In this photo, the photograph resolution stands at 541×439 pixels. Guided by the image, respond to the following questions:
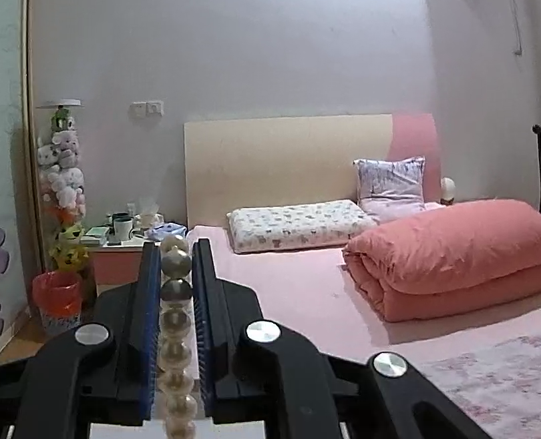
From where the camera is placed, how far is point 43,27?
73.66 inches

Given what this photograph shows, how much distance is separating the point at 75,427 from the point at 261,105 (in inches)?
86.40

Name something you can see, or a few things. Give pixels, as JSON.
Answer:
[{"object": "white pearl bracelet", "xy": [177, 357]}]

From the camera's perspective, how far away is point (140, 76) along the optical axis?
2.025 metres

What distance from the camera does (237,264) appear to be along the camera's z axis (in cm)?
165.2

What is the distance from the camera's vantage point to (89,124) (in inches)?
79.81

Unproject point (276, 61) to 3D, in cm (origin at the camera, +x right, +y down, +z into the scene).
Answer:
(5.5, -84.9, 212.5)

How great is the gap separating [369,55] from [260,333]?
7.841 ft

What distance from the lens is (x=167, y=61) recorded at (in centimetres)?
203.3

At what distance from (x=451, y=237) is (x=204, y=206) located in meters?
1.328

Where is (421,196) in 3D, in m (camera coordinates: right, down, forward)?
(0.844, -0.099, 2.193)

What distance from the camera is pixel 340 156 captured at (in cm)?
220.6

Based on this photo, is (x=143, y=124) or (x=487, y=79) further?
(x=487, y=79)

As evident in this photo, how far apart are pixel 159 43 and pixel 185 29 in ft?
0.534

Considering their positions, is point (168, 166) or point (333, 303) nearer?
point (333, 303)

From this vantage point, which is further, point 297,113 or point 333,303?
point 297,113

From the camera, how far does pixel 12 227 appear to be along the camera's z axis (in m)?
1.772

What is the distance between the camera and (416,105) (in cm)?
229.7
